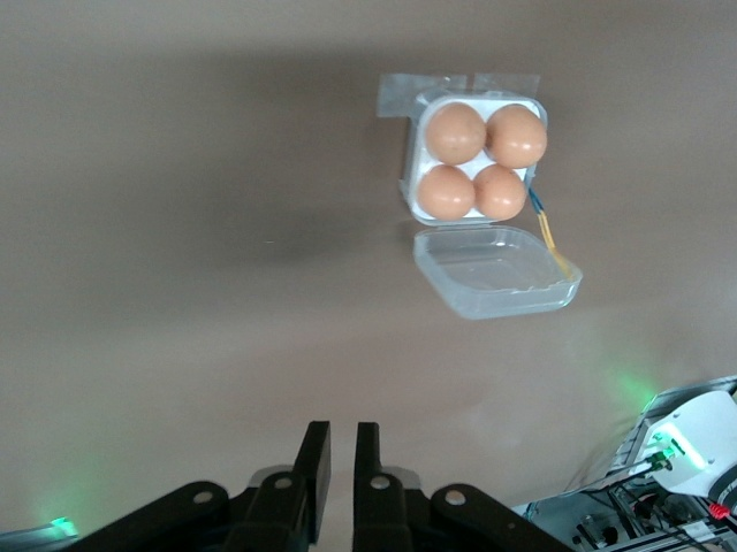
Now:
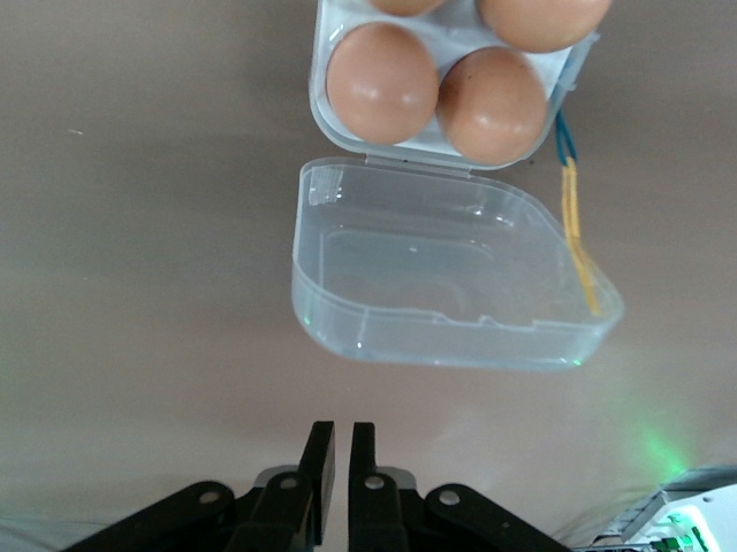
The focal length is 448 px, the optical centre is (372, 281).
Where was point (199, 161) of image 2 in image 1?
[333, 243]
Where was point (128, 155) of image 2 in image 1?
[294, 248]
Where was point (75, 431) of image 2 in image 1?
[229, 449]
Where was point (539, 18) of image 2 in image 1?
[516, 156]
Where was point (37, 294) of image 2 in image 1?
[226, 345]
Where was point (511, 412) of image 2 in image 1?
[526, 372]
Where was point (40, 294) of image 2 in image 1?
[228, 345]
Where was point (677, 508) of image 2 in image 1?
[657, 428]
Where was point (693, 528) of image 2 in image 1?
[672, 440]
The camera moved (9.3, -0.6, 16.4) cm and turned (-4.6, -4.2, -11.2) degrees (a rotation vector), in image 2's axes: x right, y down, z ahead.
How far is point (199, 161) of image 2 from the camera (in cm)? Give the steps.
Same point in image 1: (333, 243)
Lens distortion: small
Corrected for the turn = (333, 243) rotated by (4.6, 4.2, 11.2) degrees = (377, 203)
Shift in x = 377 - 199 = 178 px
Pixels from centre = 377 - 372 = 5 px
Depth = (focal length * move right - pixels from centre * move ahead) / shift = (448 * 9.3 - 5 * 16.4) / 178 = (4166.4 - 82) / 178 = 4084.4 / 178 = 22.9 cm
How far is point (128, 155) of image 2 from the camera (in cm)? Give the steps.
Same point in image 1: (294, 248)
Lens distortion: small
Corrected for the turn = (294, 248) rotated by (4.6, 4.2, 11.2) degrees = (338, 201)
Shift in x = 338 - 128 = 210 px
Pixels from centre = 338 - 372 = -34 px
Depth = (focal length * move right - pixels from centre * move ahead) / shift = (448 * 9.3 - (-34) * 16.4) / 210 = (4166.4 - (-557.6)) / 210 = 4724 / 210 = 22.5 cm
